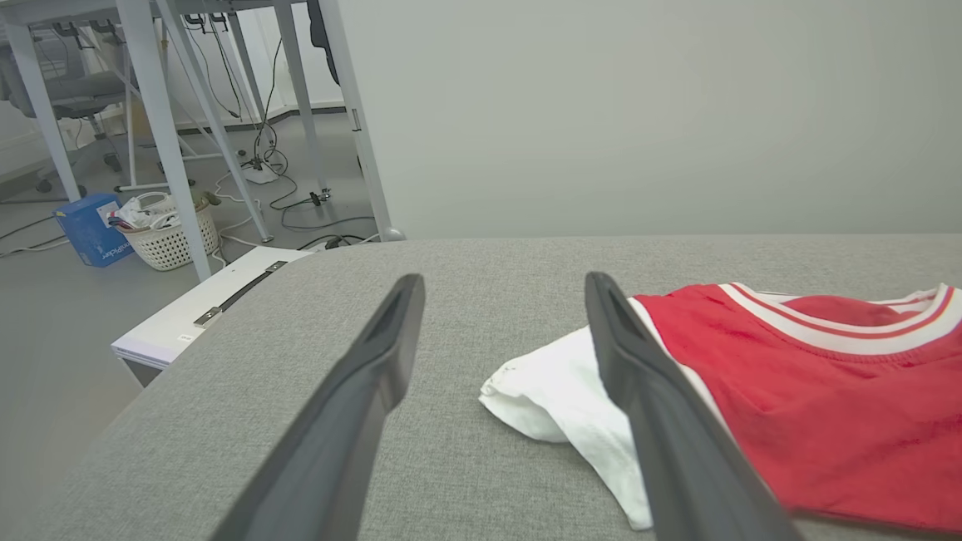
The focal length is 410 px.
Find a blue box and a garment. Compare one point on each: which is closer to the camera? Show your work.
Blue box: at (101, 246), depth ~ 122.8 cm
Garment: at (859, 391), depth ~ 19.4 cm
Comparison: 19.4 < 122.8
Closer: garment
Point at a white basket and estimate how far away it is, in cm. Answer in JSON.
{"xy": [160, 244], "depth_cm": 114.5}
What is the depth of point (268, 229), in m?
1.378
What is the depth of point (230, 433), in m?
0.251
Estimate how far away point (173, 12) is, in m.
0.993
